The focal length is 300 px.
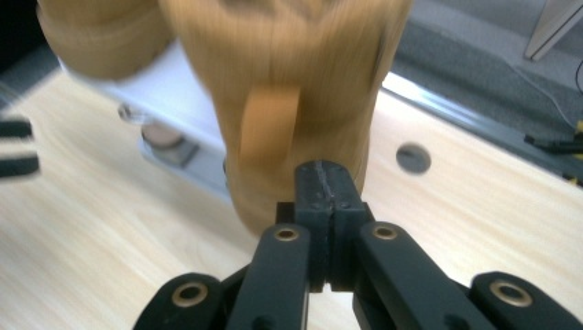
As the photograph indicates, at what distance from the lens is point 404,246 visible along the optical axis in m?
0.07

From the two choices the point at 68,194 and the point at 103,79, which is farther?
the point at 68,194

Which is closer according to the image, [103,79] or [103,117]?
[103,79]

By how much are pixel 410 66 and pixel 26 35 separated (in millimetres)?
1704

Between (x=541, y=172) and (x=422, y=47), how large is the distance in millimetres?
1013

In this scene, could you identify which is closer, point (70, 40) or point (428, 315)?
point (428, 315)

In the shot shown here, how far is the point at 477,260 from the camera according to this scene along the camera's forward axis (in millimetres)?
357

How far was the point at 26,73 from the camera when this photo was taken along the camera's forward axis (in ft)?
4.41

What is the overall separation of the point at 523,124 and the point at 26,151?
4.573 feet

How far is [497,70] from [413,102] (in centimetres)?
39.5

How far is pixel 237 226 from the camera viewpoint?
0.38 metres

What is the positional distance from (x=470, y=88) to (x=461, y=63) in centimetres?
12.8

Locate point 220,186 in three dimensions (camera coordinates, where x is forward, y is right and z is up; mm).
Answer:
(389, -91, -28)

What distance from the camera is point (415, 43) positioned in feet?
4.16

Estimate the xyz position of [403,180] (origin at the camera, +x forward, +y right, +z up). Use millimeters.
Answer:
(401, 151, -21)

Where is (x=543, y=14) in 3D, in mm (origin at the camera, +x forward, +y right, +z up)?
(1288, 1095, 652)

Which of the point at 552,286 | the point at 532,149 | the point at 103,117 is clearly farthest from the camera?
the point at 532,149

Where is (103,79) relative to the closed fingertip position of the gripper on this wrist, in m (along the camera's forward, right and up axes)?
(0.141, -0.169, 0.080)

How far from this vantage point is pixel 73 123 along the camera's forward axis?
1.453 ft

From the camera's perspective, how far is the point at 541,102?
3.683 ft

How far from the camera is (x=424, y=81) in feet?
3.83

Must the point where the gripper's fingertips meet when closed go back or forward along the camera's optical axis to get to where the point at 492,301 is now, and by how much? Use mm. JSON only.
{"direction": "back", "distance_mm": 59}

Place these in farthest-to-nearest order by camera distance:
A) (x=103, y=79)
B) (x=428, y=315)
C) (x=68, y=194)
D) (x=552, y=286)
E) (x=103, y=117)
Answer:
(x=103, y=117) → (x=68, y=194) → (x=552, y=286) → (x=103, y=79) → (x=428, y=315)

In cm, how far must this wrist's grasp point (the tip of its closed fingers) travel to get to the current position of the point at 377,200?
30.0

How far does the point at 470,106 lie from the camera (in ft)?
3.66

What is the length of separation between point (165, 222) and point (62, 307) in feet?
0.46

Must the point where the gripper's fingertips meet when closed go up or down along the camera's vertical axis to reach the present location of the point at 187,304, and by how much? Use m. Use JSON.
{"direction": "down", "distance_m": 0.019}
